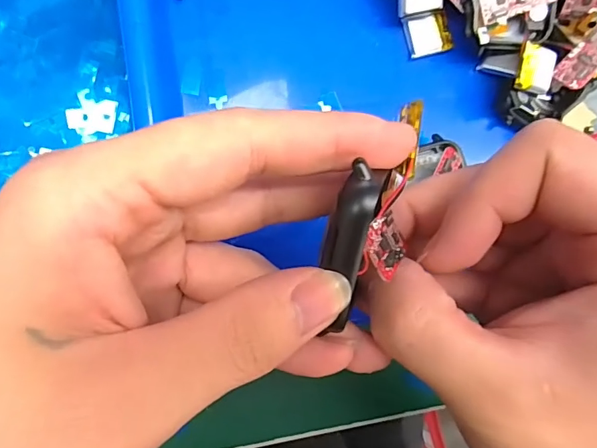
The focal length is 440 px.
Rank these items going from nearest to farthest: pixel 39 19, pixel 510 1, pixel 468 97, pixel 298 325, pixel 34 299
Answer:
pixel 34 299, pixel 298 325, pixel 39 19, pixel 510 1, pixel 468 97

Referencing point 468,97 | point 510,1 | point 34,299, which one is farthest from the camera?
point 468,97

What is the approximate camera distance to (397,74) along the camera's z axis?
22.0 centimetres

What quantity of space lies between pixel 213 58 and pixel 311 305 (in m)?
0.137

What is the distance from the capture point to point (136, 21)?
0.163 m

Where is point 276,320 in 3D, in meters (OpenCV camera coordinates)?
(-0.005, 0.022, 0.099)

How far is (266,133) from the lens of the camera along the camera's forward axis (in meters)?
0.098

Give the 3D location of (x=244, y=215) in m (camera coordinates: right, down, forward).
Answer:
(-0.015, -0.002, 0.122)

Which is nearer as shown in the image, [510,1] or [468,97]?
[510,1]

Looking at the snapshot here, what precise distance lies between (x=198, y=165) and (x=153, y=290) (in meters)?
0.045

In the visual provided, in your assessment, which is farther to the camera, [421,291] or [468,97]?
[468,97]

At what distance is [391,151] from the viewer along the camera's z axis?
0.108 m

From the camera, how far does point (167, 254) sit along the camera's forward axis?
12.0cm

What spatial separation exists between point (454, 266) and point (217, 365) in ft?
0.238

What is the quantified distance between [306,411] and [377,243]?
125 mm

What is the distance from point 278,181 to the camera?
0.409 feet

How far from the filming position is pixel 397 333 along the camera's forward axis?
0.119 m

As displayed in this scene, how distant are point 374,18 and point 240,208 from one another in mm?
141

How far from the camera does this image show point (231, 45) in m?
0.199

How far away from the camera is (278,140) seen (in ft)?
0.327

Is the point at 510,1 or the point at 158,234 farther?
the point at 510,1

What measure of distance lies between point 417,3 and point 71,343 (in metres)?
0.197

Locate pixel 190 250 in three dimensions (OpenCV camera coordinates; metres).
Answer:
(-0.032, 0.008, 0.126)
